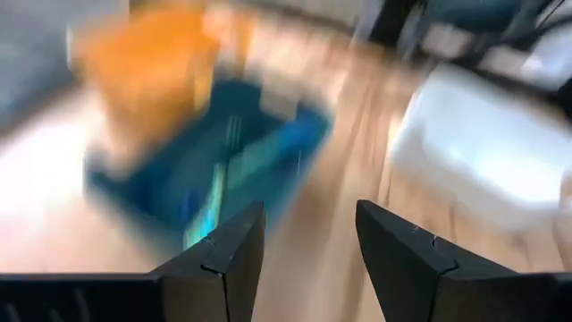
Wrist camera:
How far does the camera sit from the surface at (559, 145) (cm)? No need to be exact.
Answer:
Estimated at 35 centimeters.
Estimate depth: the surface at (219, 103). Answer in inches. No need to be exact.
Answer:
Roughly 13 inches from the viewpoint.
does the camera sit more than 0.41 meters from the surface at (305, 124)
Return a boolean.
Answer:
false
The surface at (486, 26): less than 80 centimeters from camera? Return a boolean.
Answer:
true
